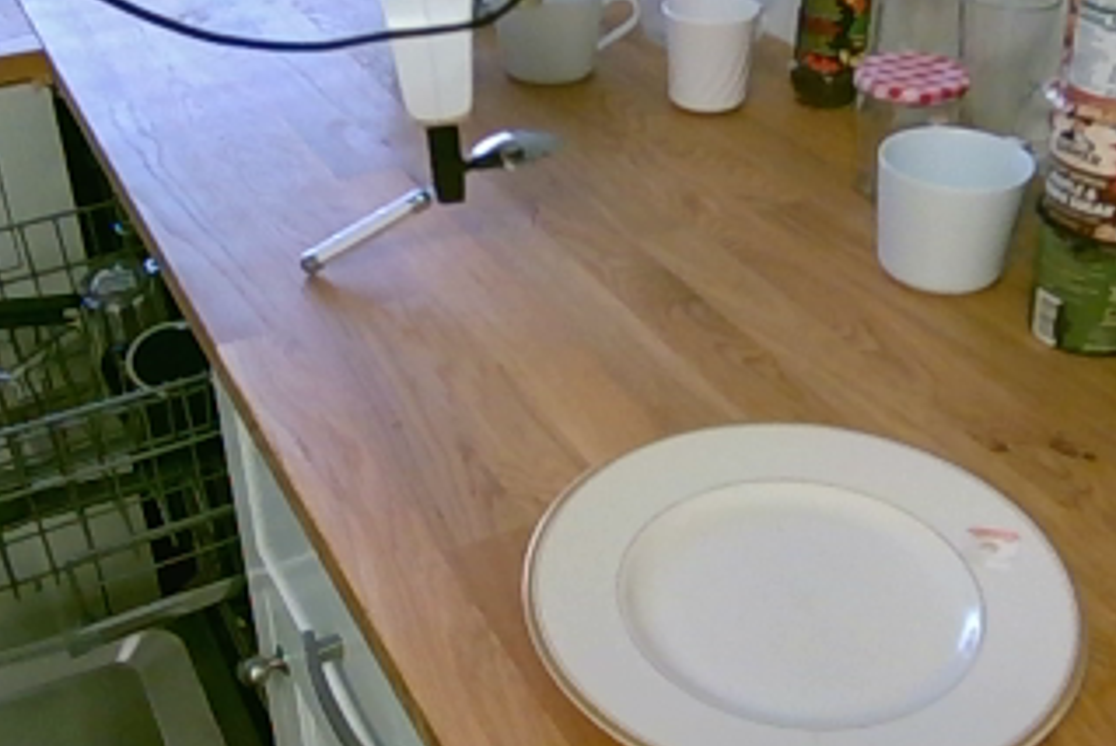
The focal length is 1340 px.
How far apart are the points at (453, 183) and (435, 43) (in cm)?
15.9
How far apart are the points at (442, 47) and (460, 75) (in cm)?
1.8
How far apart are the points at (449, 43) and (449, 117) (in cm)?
4.3
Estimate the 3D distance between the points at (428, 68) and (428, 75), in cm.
0.4
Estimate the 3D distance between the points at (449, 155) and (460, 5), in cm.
15.0
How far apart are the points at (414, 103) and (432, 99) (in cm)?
1.0
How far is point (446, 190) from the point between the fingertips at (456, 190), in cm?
1.2
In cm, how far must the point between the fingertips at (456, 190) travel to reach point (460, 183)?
1.4
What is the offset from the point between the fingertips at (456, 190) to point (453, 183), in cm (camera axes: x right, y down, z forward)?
-0.1, -0.3, -1.4
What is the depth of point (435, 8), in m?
0.731
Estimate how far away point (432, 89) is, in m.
0.748
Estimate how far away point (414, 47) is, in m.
0.735
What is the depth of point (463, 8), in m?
0.732
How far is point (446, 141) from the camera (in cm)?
85.9
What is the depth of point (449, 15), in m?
0.732
